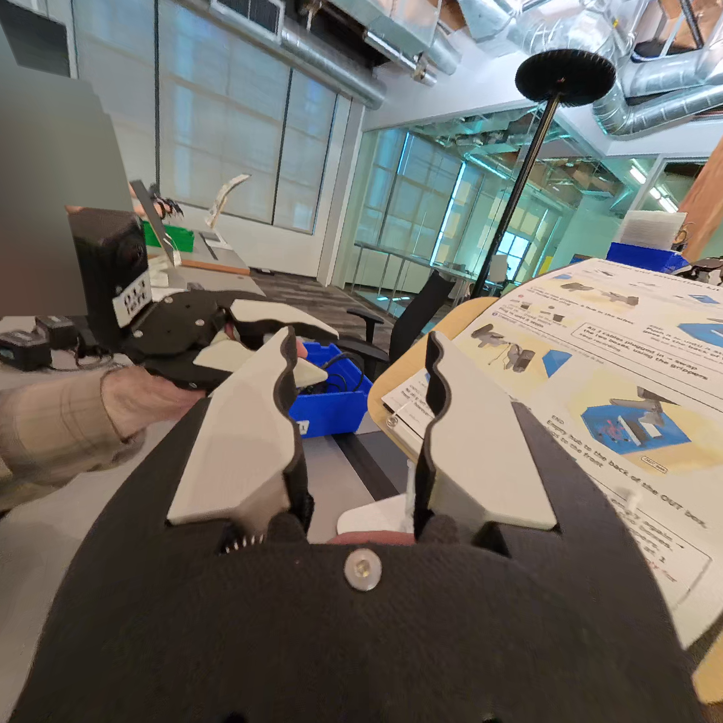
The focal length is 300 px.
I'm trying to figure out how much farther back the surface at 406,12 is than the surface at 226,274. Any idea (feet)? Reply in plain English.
Approximately 3.1 ft.
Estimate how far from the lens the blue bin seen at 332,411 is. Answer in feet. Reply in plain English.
I'd estimate 1.7 ft.
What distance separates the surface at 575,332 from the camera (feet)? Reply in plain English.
The camera is 1.1 ft from the surface at 575,332.
